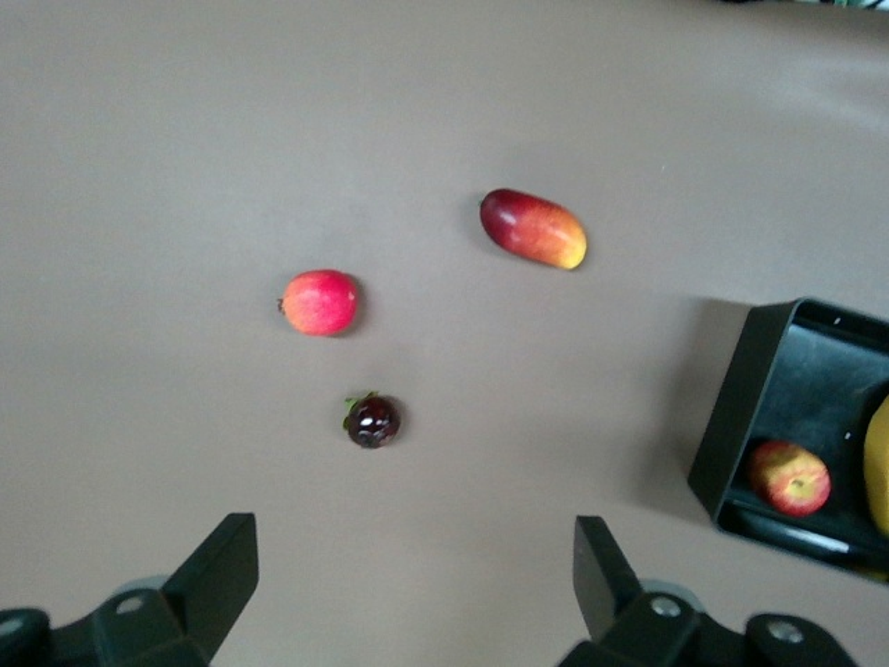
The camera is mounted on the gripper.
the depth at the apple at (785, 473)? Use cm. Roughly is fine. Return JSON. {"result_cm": 55}
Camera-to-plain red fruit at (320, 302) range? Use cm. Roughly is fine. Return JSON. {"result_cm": 56}
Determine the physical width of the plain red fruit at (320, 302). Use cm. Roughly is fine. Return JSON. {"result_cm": 8}
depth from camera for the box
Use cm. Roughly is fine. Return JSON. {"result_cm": 60}
